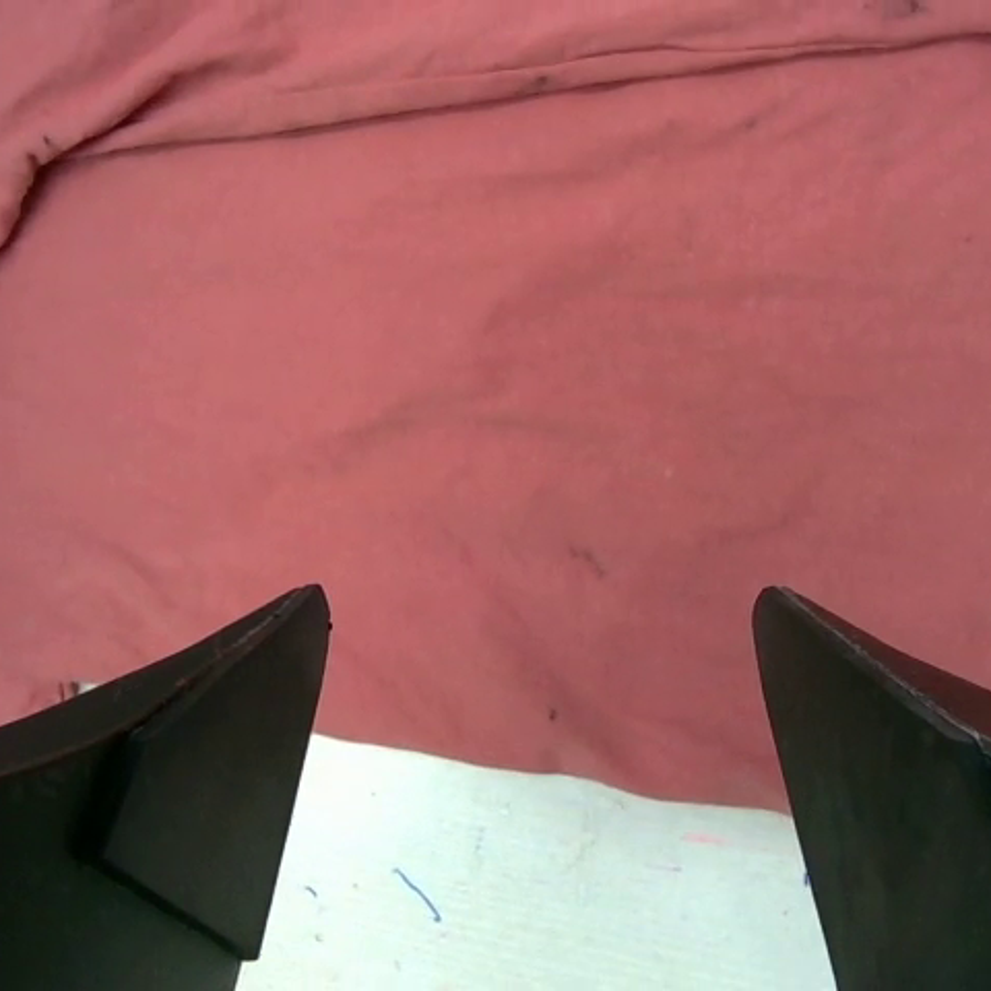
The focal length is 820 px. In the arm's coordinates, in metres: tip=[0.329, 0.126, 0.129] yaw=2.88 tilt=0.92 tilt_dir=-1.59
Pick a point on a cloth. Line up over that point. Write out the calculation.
Cloth: pixel (579, 325)
Spot straight below the gripper: (651, 566)
Error right in the image ≈ -0.023 m
Error up in the image ≈ 0.078 m
Image right, in the arm's axes = (cos(yaw), sin(yaw)) = (cos(2.88), sin(2.88)) = (-0.966, 0.259)
Image up, in the arm's axes = (-sin(yaw), cos(yaw)) = (-0.259, -0.966)
Move = error right × image right + error up × image up = -0.023 × (-0.966, 0.259) + 0.078 × (-0.259, -0.966) = (0.002, -0.081) m
Target = tip + move = (0.329, 0.126) + (0.002, -0.081) = (0.331, 0.045) m
Distance to move = √(0.002² + (-0.081)²) = 0.081 m
Lined up before moving (within 0.02 m)? 0.081 ≥ 0.02, so no
